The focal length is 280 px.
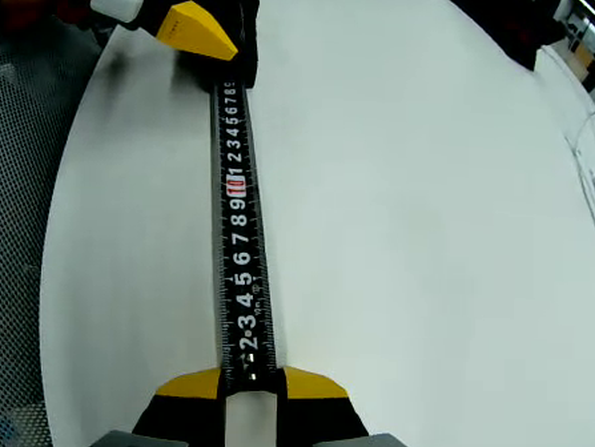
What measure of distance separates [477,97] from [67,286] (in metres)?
0.377

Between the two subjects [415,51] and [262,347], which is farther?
[415,51]

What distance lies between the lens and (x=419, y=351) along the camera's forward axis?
137 mm

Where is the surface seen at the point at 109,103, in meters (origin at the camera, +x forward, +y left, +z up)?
(0.177, 0.148, 0.101)

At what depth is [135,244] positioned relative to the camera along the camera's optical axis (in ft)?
0.458

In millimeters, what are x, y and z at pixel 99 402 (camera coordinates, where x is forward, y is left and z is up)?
(103, 104, -101)

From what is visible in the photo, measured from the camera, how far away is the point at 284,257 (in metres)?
0.147

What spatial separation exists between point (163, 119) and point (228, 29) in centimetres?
7.8

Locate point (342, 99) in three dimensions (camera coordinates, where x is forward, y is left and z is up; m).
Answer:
(0.194, -0.036, 0.092)

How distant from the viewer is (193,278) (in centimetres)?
13.7

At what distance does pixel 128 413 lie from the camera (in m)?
0.105

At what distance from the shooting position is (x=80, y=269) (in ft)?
0.423

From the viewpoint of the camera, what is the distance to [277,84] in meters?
0.193

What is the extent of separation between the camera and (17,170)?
132mm

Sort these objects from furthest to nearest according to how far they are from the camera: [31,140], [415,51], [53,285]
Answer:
[415,51] > [31,140] > [53,285]

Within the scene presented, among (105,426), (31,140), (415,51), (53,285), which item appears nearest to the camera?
(105,426)

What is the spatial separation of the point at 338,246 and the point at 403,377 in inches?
3.26

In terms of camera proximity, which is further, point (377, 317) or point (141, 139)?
point (141, 139)

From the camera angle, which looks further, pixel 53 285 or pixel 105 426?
pixel 53 285

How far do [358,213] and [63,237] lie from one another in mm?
186

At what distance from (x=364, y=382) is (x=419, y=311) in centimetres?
5.0

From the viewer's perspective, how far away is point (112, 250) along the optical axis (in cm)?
13.6
